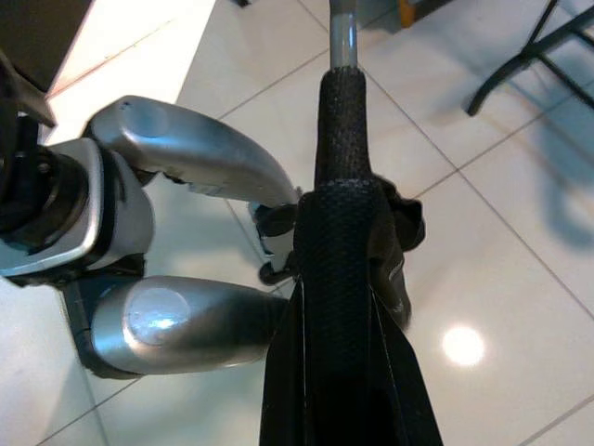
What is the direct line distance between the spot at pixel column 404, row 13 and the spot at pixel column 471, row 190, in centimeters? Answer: Straight line: 52.3 cm.
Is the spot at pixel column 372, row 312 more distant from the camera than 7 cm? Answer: Yep.
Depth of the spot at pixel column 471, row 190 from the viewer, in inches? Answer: Its depth is about 34.7 in.
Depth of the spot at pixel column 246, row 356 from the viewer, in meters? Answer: Close to 0.390 m.
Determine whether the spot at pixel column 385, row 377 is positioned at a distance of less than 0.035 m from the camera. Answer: Nope.
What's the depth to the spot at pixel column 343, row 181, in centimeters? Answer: The depth is 7.5 cm.
